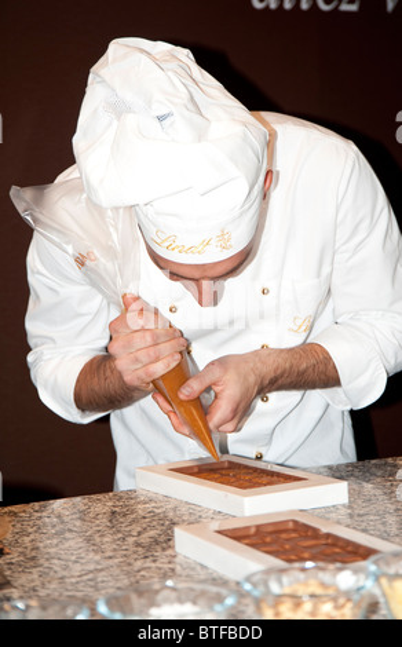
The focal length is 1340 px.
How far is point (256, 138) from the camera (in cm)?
172.8
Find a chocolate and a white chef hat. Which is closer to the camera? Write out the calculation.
Chocolate: pixel (299, 543), depth ≈ 142.5 cm
White chef hat: pixel (172, 152), depth ≈ 164.7 cm
Depths: 142.5 < 164.7
Answer: chocolate
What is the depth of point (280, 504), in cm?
157.4
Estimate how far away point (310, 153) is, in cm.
207.8
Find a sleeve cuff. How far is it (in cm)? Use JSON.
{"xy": [353, 368], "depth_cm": 193.3}
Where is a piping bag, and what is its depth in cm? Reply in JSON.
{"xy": [103, 262], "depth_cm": 180.8}
